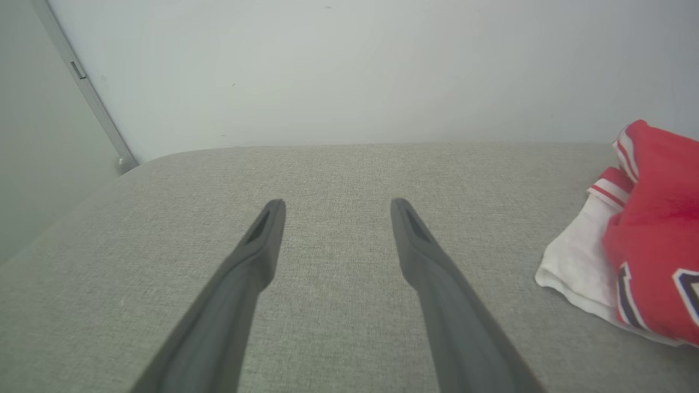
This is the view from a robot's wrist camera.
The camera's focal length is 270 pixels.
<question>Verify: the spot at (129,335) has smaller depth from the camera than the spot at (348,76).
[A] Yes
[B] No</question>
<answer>A</answer>
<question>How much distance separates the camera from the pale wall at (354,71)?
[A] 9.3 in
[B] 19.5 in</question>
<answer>B</answer>
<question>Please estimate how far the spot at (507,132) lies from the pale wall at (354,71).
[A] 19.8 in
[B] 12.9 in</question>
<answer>B</answer>
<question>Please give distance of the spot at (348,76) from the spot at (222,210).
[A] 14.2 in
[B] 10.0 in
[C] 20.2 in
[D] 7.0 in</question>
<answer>A</answer>
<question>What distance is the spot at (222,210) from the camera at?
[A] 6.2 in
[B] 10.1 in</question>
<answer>B</answer>
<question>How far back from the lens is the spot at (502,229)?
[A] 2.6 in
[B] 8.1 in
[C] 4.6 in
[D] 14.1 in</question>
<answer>B</answer>
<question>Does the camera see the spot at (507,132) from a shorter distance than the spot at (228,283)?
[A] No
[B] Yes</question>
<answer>A</answer>
